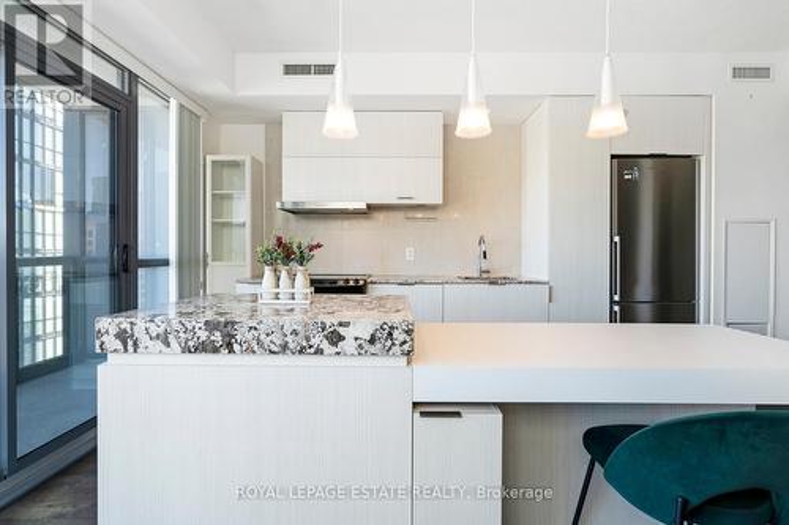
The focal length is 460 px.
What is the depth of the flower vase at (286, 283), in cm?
176.2
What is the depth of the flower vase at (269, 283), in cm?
176.3
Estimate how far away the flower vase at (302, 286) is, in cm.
175.9
